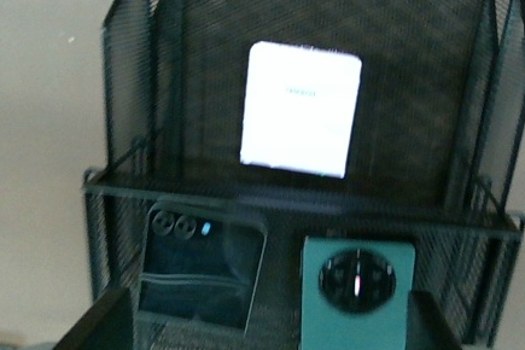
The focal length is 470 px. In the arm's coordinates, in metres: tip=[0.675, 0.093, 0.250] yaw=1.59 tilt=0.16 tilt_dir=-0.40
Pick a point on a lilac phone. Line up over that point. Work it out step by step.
Lilac phone: pixel (299, 110)
Going straight down, the gripper lands at: (308, 126)
Offset right in the image ≈ -0.007 m
Offset up in the image ≈ 0.014 m
Image right, in the arm's axes = (cos(yaw), sin(yaw)) = (cos(1.59), sin(1.59)) = (-0.019, 1.000)
Image up, in the arm's axes = (-sin(yaw), cos(yaw)) = (-1.000, -0.019)
Move = offset right × image right + offset up × image up = -0.007 × (-0.019, 1.000) + 0.014 × (-1.000, -0.019) = (-0.014, -0.007) m
New position = tip + move = (0.675, 0.093) + (-0.014, -0.007) = (0.661, 0.086) m
Length of the move = √((-0.014)² + (-0.007)²) = 0.016 m
Lined up already (within 0.02 m)? 0.016 < 0.02, so yes
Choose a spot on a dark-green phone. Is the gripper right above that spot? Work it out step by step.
Dark-green phone: pixel (356, 342)
Going straight down, the gripper lands at: (308, 126)
Offset right in the image ≈ 0.037 m
Offset up in the image ≈ -0.108 m
Image right, in the arm's axes = (cos(yaw), sin(yaw)) = (cos(1.59), sin(1.59)) = (-0.019, 1.000)
Image up, in the arm's axes = (-sin(yaw), cos(yaw)) = (-1.000, -0.019)
Move = offset right × image right + offset up × image up = 0.037 × (-0.019, 1.000) + (-0.108) × (-1.000, -0.019) = (0.107, 0.039) m
New position = tip + move = (0.675, 0.093) + (0.107, 0.039) = (0.782, 0.132) m
Length of the move = √(0.107² + 0.039²) = 0.114 m
Lined up (within 0.02 m)? 0.114 ≥ 0.02, so no
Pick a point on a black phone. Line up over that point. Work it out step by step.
Black phone: pixel (203, 263)
Going straight down, the gripper lands at: (308, 126)
Offset right in the image ≈ -0.060 m
Offset up in the image ≈ -0.056 m
Image right, in the arm's axes = (cos(yaw), sin(yaw)) = (cos(1.59), sin(1.59)) = (-0.019, 1.000)
Image up, in the arm's axes = (-sin(yaw), cos(yaw)) = (-1.000, -0.019)
Move = offset right × image right + offset up × image up = -0.060 × (-0.019, 1.000) + (-0.056) × (-1.000, -0.019) = (0.057, -0.059) m
New position = tip + move = (0.675, 0.093) + (0.057, -0.059) = (0.732, 0.034) m
Length of the move = √(0.057² + (-0.059)²) = 0.082 m
Lined up already (within 0.02 m)? 0.082 ≥ 0.02, so no
